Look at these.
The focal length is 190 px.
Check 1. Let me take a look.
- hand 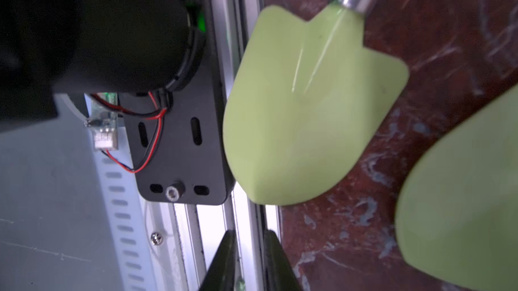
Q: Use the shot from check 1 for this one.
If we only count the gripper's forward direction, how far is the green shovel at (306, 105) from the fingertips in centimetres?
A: 2.0
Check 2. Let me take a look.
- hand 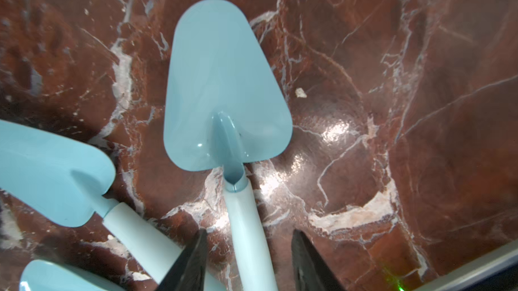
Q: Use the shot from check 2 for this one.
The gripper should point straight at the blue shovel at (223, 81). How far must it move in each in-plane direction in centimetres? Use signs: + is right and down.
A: (-1.7, -5.9)
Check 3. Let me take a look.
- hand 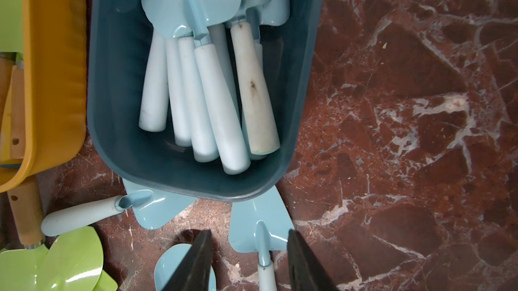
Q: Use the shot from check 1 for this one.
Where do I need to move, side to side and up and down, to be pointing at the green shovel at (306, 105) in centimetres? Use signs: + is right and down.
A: (2.6, -5.8)
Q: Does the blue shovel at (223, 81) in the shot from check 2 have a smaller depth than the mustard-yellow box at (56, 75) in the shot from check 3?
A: Yes
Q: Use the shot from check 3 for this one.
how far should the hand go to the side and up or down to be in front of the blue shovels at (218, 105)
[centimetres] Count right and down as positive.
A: (-2.6, -3.4)
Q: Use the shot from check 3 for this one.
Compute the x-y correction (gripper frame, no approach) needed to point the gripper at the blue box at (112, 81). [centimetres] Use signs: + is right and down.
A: (-11.9, -4.8)
